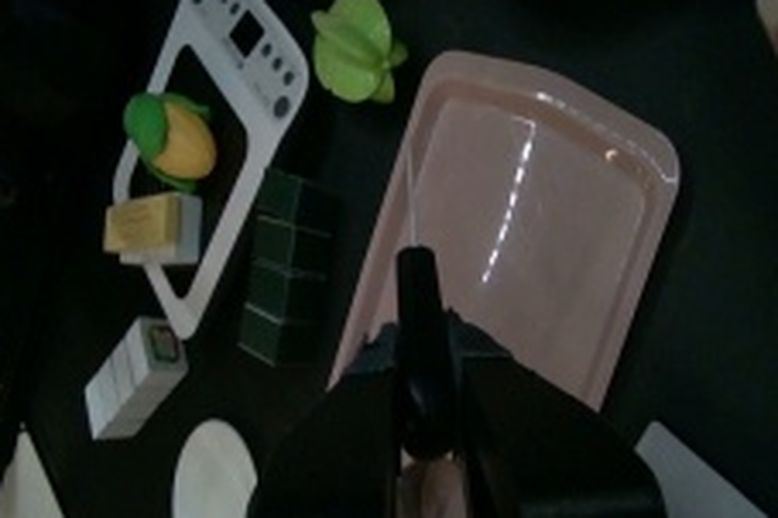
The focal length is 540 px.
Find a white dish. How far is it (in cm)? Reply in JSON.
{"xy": [214, 502], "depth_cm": 42.1}
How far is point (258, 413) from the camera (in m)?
0.404
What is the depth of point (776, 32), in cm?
22.9
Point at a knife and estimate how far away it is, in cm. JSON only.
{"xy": [412, 324], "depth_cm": 12.8}
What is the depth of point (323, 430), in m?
0.090
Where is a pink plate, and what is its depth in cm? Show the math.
Position in the image: (546, 200)
Edges: (383, 210), (638, 291)
Span in pixels = sqrt((638 - 383)^2 + (291 - 210)^2) = 268 px
True span ≈ 15.3 cm
Distance from the camera = focal length * true span / span in pixels = 540 * 15.3 / 268 = 30.8 cm
